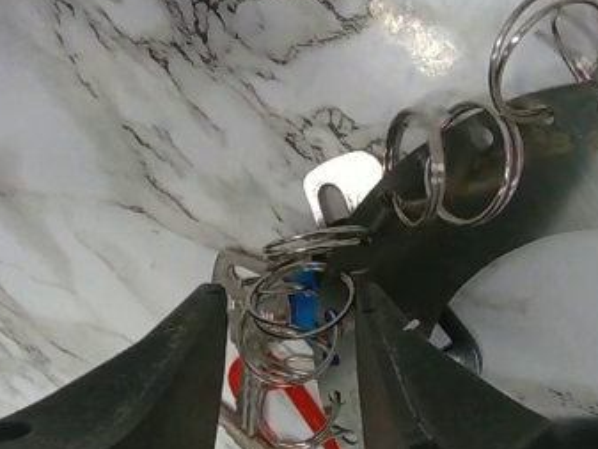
Operator: What's the camera depth reading for the spot at [94, 25] in inches? Leave out the unit.
Robot: 6.5
Operator: Depth reading at the spot at [325, 316] in inches? Leave out the unit.
Robot: 6.4
Operator: Along the viewing direction, how far away is the spot at [20, 366] in inches? Leave out the unit.
Robot: 9.5
Operator: The spot at [325, 316] is how far from the spot at [70, 251] in inches? Leave out the unit.
Robot: 3.3
Operator: depth of the spot at [233, 208]
Use inches. Leave out the unit.
Robot: 6.7
Operator: For this image, determine the depth of the spot at [345, 135]. Use inches. Leave out the unit.
Robot: 5.8
